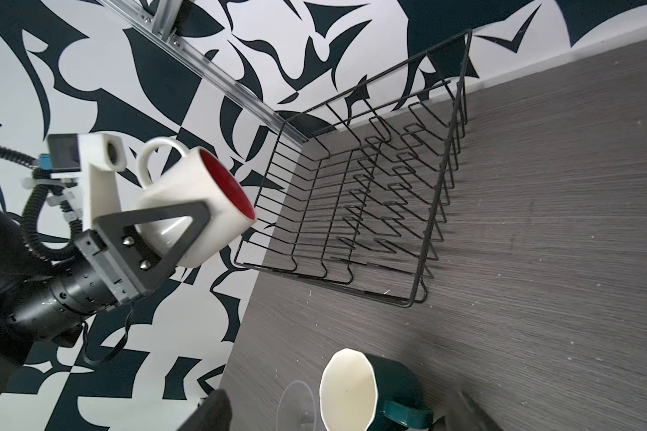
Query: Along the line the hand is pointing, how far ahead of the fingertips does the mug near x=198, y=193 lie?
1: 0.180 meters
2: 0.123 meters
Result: 1
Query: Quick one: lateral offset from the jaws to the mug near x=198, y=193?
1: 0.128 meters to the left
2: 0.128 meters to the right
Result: 1
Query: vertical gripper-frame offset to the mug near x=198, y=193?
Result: 0.004 meters up.
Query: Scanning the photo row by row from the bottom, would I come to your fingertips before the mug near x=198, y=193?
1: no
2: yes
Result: 2
